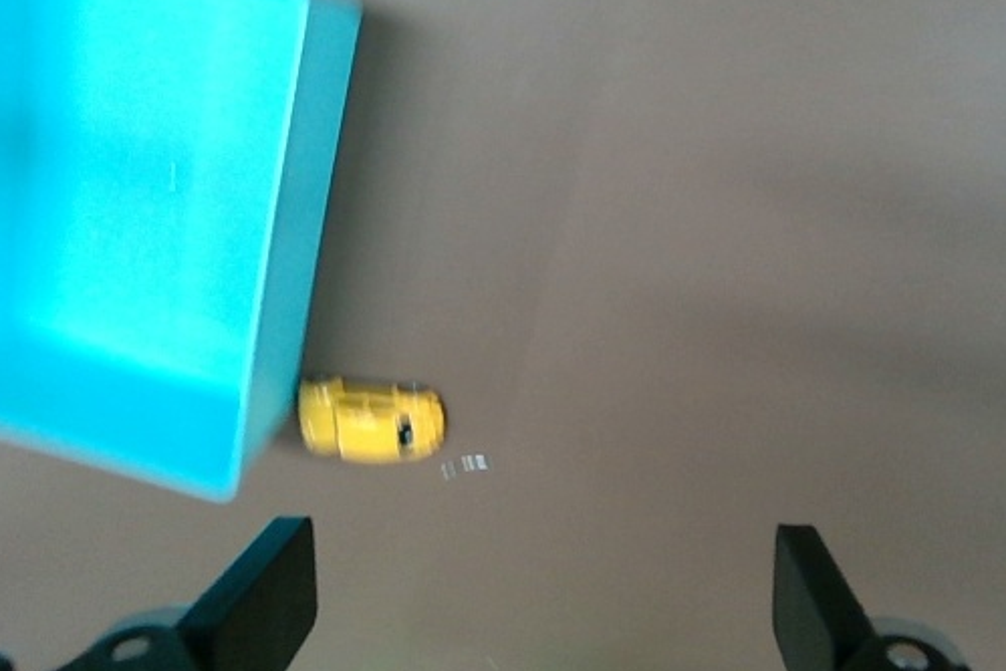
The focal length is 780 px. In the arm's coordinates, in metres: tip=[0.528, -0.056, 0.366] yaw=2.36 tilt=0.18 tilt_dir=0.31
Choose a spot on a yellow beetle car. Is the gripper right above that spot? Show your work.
Yellow beetle car: pixel (353, 420)
Going straight down, the gripper lands at: (626, 225)
Gap right in the image ≈ -0.194 m
Gap up in the image ≈ -0.133 m
Image right, in the arm's axes = (cos(yaw), sin(yaw)) = (cos(2.36), sin(2.36)) = (-0.710, 0.704)
Image up, in the arm's axes = (-sin(yaw), cos(yaw)) = (-0.704, -0.710)
Move = gap right × image right + gap up × image up = -0.194 × (-0.710, 0.704) + (-0.133) × (-0.704, -0.710) = (0.231, -0.042) m
Target = tip + move = (0.528, -0.056) + (0.231, -0.042) = (0.759, -0.098) m
Distance to move = √(0.231² + (-0.042)²) = 0.235 m
Lined up (within 0.02 m)? 0.235 ≥ 0.02, so no
